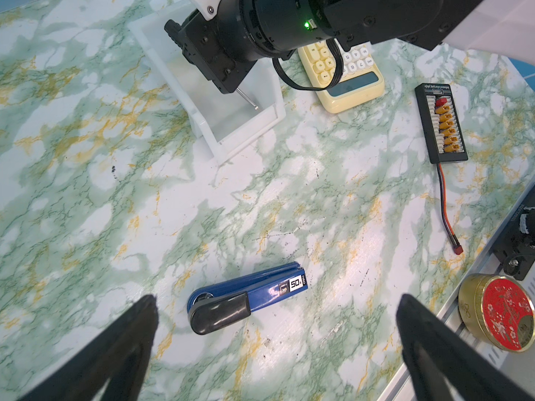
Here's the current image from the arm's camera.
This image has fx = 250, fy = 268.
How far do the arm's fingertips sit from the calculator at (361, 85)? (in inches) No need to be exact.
16

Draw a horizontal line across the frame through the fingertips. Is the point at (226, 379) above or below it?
below

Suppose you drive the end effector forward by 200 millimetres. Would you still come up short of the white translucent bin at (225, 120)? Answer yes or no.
yes

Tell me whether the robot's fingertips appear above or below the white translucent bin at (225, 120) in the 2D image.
below

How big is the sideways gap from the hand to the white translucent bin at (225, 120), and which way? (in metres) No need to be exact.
0.07 left

